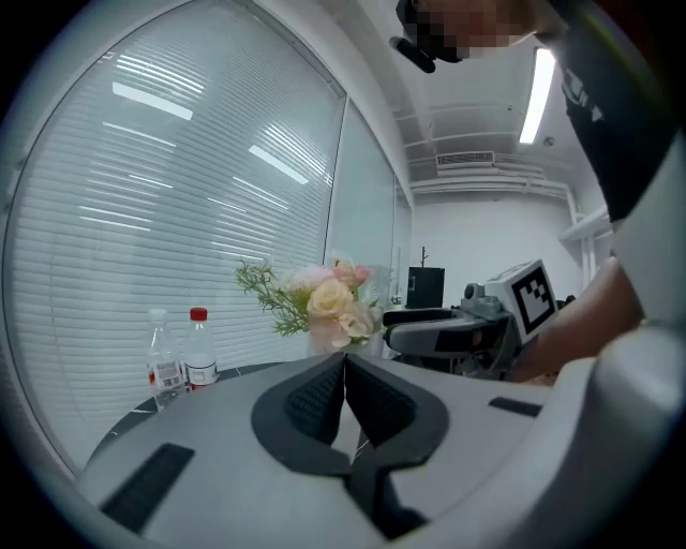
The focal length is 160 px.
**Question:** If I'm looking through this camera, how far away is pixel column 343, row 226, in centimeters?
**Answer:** 94.1 centimeters

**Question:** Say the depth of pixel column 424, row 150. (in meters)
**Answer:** 2.255 meters

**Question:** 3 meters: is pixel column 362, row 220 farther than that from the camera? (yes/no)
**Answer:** no

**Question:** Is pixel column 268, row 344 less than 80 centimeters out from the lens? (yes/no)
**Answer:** yes

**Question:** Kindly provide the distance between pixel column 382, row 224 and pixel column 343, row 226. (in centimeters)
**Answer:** 66.9 centimeters

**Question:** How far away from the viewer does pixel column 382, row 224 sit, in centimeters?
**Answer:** 146.8 centimeters

